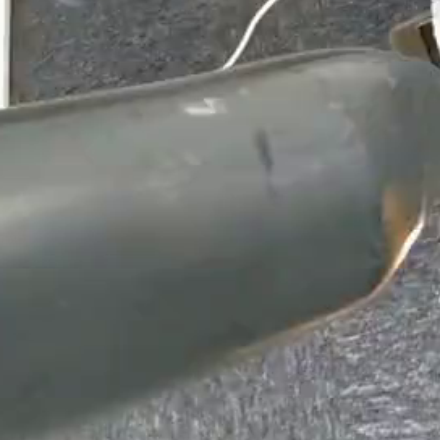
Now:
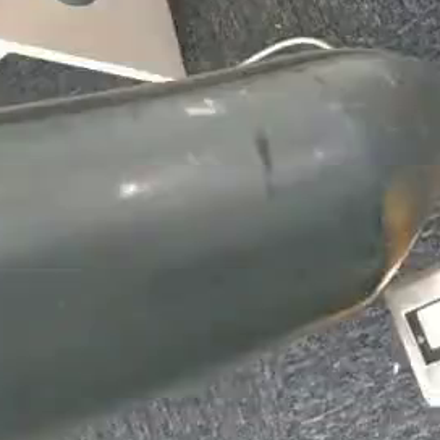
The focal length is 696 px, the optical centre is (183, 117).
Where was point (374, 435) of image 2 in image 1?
[410, 360]
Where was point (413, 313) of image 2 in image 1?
out of view
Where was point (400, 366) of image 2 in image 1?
out of view
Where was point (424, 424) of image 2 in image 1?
out of view
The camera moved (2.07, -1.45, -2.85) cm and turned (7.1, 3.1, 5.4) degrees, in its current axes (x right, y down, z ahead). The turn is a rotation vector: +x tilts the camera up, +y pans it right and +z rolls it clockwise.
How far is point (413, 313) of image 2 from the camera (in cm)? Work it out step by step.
In image 1: out of view, so can't triangulate
Depth ≈ 64.6 cm
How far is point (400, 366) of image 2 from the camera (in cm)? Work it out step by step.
In image 1: out of view, so can't triangulate
Depth ≈ 64.0 cm
